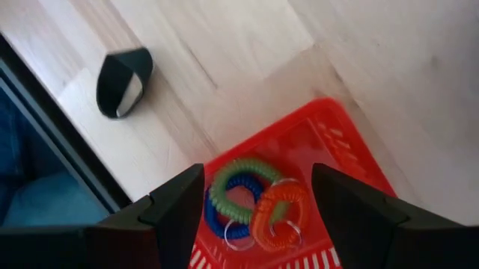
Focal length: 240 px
The red basket at column 313, row 137 sits toward which compass direction, east or west, if this photo was taken with the camera level and looking north?
A. west B. east
-> B. east
Which way should a virtual pan shift the view, left or right, so that the red basket at column 313, row 137 drifts toward the edge?
A. right B. left
-> B. left
